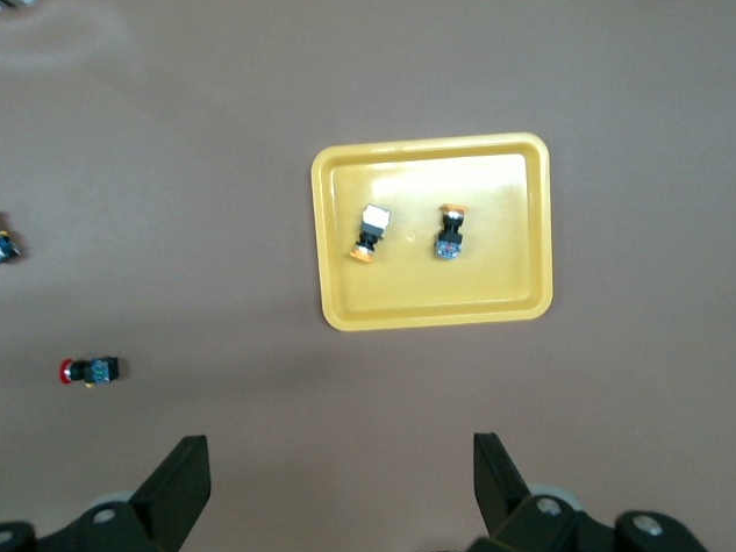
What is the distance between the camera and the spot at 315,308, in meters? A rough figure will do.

Approximately 0.69 m

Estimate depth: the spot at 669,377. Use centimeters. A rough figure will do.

Approximately 67 cm

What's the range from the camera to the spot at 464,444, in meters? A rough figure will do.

Approximately 0.70 m

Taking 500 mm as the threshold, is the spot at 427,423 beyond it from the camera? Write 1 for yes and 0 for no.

1

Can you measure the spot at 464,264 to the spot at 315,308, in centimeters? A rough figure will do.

Approximately 23 cm

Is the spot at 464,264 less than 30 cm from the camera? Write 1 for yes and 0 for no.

0

